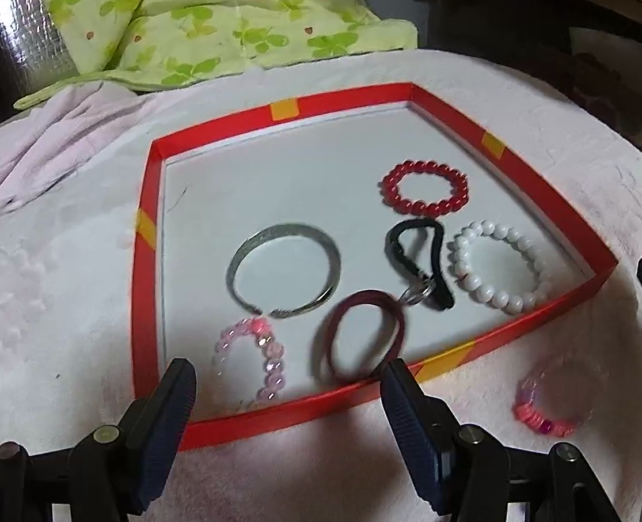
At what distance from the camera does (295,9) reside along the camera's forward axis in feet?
2.01

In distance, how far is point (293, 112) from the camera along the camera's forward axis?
1.030 ft

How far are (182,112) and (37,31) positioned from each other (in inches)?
25.74

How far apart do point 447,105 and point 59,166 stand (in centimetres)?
47.7

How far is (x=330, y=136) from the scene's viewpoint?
299mm

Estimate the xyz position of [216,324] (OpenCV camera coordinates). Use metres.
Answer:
(-0.054, 0.033, 0.177)

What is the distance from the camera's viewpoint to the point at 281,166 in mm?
272

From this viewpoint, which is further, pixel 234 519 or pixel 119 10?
pixel 119 10

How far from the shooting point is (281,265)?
201mm

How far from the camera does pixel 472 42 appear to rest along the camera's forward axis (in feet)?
2.91

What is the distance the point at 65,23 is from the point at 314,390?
0.90 m

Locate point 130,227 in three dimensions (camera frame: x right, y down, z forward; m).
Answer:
(-0.148, -0.027, 0.247)

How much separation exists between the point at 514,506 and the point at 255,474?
11.7cm

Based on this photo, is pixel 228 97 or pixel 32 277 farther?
pixel 228 97

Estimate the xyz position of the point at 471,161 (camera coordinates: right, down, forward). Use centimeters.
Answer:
(12.6, -8.3, 26.8)

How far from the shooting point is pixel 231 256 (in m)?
0.21

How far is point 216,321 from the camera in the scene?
17.8 cm

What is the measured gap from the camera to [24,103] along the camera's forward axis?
17.87 inches

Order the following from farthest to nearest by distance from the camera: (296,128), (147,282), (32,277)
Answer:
(296,128)
(32,277)
(147,282)

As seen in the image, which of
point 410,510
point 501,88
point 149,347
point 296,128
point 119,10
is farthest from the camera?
point 119,10

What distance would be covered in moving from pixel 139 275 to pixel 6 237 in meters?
0.27

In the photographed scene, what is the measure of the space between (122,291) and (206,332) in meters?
0.08
